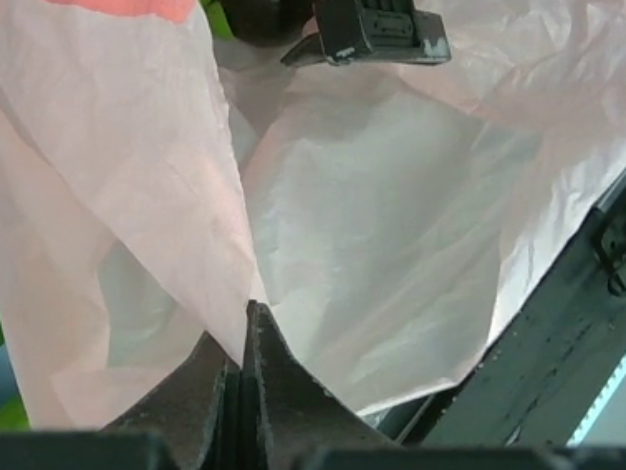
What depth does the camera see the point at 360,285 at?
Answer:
10.0 inches
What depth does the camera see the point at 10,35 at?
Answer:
6.0 inches
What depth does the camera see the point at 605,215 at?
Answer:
21.3 inches
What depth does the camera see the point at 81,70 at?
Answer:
5.9 inches
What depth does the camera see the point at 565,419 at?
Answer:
20.5 inches
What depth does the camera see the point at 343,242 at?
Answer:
10.2 inches
